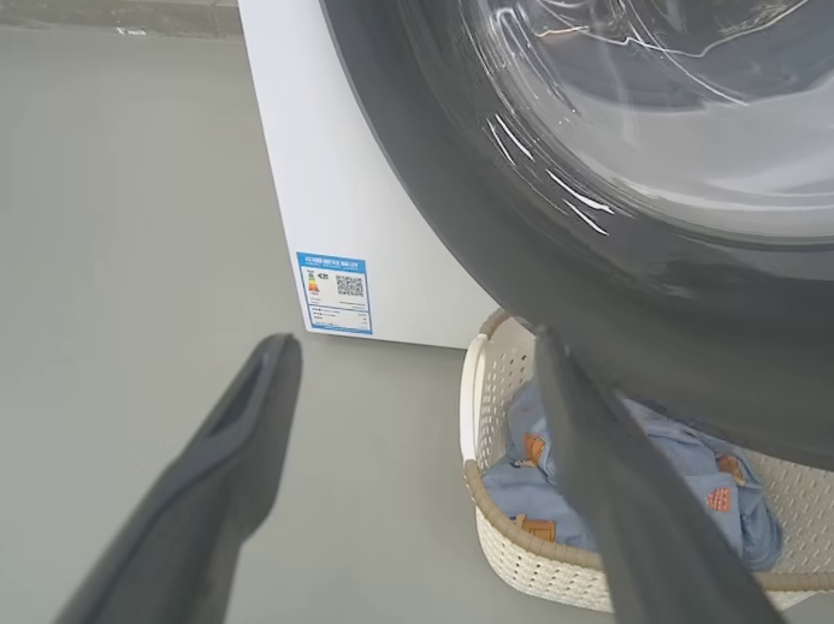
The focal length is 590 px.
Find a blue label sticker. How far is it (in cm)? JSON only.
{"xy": [336, 292], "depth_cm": 55.1}
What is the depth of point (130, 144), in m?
0.872
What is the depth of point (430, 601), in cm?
43.8
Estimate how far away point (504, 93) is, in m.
0.396
